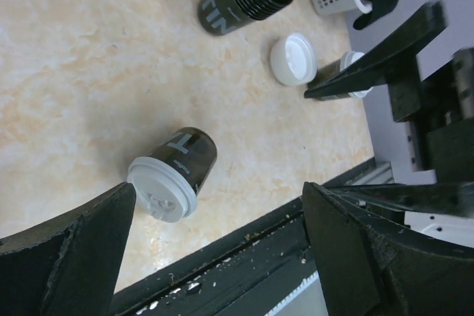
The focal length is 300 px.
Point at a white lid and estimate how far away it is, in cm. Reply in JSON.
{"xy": [165, 193], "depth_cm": 31.6}
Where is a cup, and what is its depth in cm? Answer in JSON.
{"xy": [169, 173], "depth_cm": 30.9}
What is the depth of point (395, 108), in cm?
26.7
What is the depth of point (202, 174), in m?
0.349
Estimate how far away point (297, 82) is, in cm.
55.2
